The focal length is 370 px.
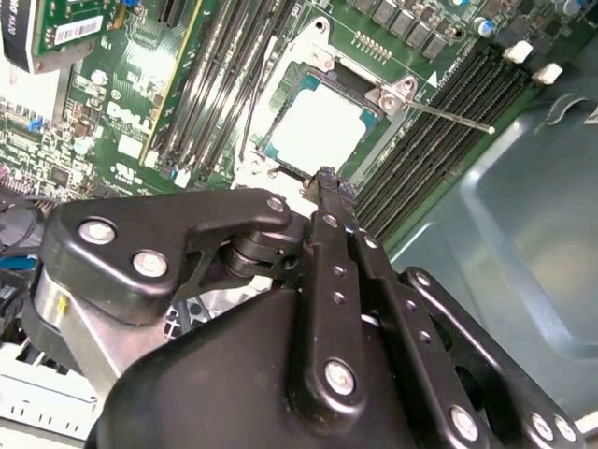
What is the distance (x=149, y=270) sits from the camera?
0.07m

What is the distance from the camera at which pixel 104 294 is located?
0.218ft

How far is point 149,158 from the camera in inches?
8.24

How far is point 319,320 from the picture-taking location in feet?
0.24

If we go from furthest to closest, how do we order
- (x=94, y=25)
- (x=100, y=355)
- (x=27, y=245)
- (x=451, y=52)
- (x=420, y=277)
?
(x=27, y=245)
(x=451, y=52)
(x=94, y=25)
(x=420, y=277)
(x=100, y=355)

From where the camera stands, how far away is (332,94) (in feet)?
0.65

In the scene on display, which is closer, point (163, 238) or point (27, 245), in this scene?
point (163, 238)

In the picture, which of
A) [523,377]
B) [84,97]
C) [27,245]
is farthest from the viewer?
[27,245]

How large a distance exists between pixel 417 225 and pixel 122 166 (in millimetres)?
196

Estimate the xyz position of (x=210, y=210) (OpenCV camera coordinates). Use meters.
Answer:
(-0.022, -0.003, 0.095)

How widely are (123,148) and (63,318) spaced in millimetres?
180

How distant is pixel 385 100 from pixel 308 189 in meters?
0.08

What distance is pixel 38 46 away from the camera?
0.433 feet

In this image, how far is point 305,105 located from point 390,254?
123 mm

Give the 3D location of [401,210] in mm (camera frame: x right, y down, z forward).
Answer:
(68, -8, 243)

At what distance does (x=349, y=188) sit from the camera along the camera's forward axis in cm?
15.7

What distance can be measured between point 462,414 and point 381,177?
175mm

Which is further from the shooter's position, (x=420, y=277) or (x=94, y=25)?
(x=94, y=25)

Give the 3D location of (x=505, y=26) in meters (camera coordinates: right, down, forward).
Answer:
(0.102, -0.096, 0.179)

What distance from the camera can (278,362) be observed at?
2.66 inches

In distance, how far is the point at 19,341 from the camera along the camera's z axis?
9.58 inches

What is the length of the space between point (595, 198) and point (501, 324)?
0.06m
